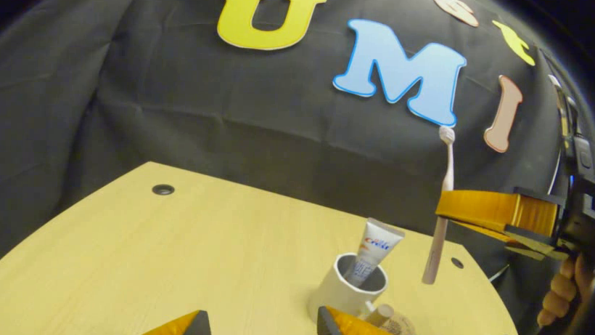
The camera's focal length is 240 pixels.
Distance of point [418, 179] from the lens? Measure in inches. 28.6 in.
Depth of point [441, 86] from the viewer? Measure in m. 0.625 m.
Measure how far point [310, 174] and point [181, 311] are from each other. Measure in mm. 586 mm.
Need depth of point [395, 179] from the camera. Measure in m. 0.732 m.
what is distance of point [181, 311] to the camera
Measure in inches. 8.6 in.
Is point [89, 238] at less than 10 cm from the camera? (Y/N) N.
